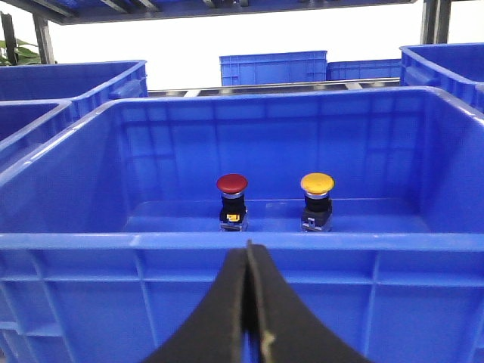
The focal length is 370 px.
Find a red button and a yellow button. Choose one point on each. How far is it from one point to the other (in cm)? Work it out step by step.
Red button: at (231, 184), depth ≈ 45.5 cm
Yellow button: at (317, 184), depth ≈ 44.1 cm
Gap in the image plane ≈ 10.1 cm
Depth gap = 45.5 - 44.1 = 1.4 cm
Distance = √(gap in the image plane² + depth gap²) = √(10.1² + 1.4²) = 10.2 cm
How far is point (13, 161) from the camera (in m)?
0.38
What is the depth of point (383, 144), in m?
0.50
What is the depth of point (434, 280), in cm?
20.5
